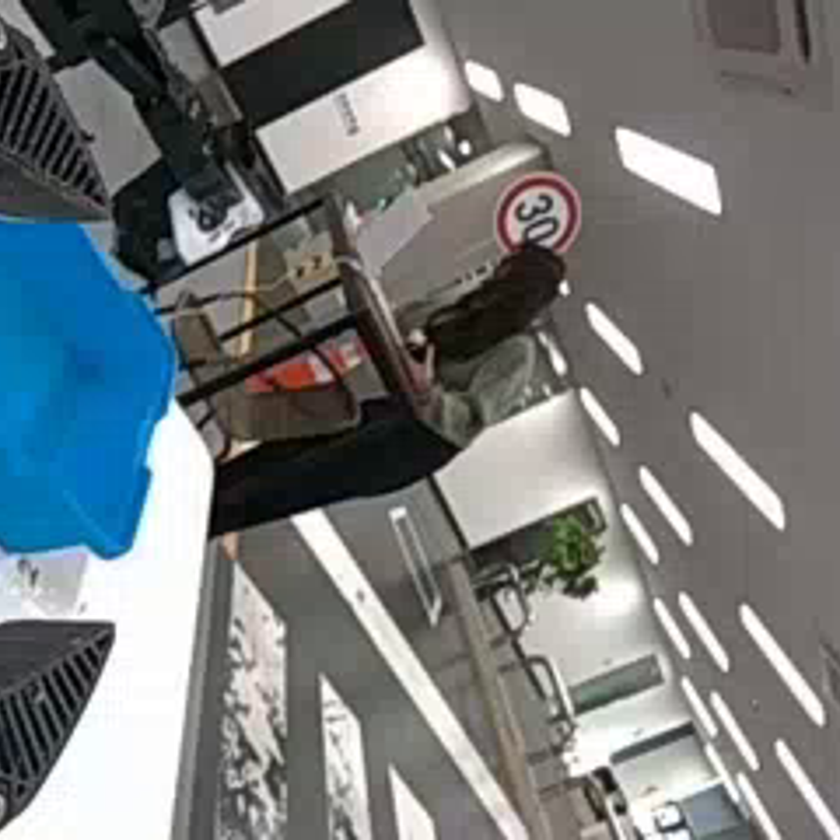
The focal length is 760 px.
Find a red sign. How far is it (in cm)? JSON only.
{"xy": [537, 218], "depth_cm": 374.5}
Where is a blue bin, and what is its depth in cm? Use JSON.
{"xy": [1, 355], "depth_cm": 59.1}
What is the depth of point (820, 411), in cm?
373.2
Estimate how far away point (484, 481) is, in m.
7.597
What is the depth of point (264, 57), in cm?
661.6
